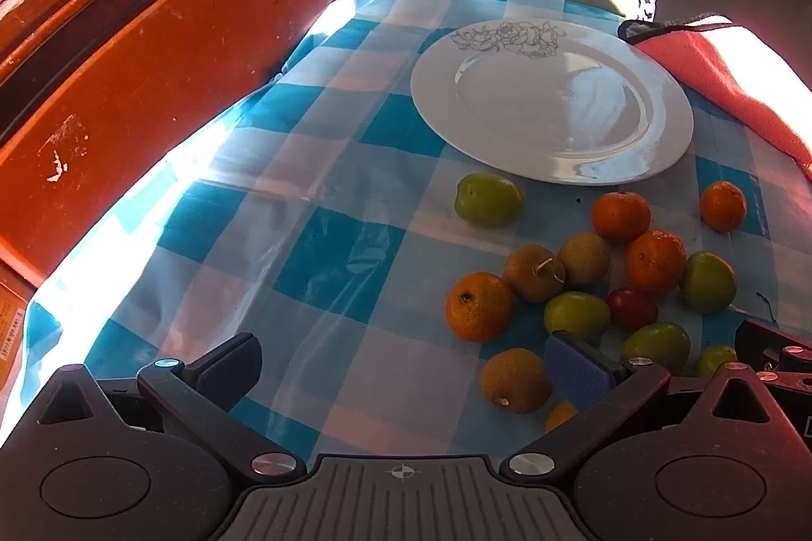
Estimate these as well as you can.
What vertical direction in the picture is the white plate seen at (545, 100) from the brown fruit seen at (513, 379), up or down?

Up

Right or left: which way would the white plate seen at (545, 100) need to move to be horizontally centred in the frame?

Left

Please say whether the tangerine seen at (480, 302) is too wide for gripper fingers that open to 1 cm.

Yes

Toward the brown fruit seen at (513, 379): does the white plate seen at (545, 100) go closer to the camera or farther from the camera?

Closer

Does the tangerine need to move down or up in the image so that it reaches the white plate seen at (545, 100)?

Up

